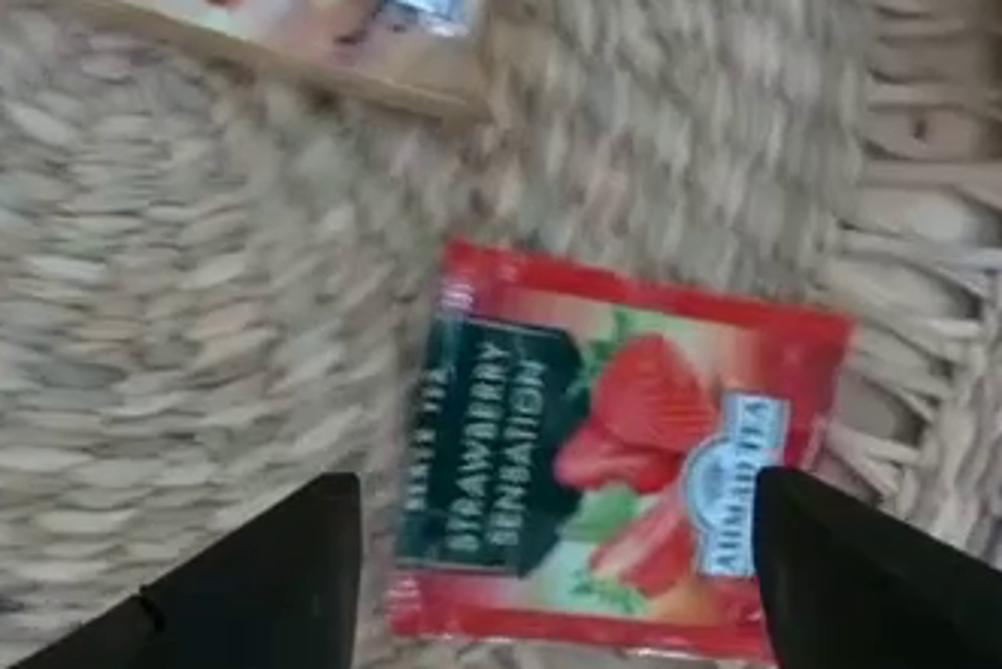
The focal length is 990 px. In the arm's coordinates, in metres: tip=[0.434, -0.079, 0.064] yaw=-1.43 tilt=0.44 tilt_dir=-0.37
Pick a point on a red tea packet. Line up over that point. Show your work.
Red tea packet: pixel (606, 449)
Going straight down, the gripper lands at: (465, 473)
Error right in the picture ≈ 0.025 m
Error up in the picture ≈ 0.004 m
Picture right, in the arm's axes = (cos(yaw), sin(yaw)) = (cos(-1.43), sin(-1.43)) = (0.140, -0.990)
Picture up, in the arm's axes = (-sin(yaw), cos(yaw)) = (0.990, 0.140)
Move = error right × picture right + error up × picture up = 0.025 × (0.140, -0.990) + 0.004 × (0.990, 0.140) = (0.007, -0.024) m
Target = tip + move = (0.434, -0.079) + (0.007, -0.024) = (0.441, -0.103) m
Length of the move = √(0.007² + (-0.024)²) = 0.025 m
Lined up to begin with (within 0.02 m)? 0.025 ≥ 0.02, so no
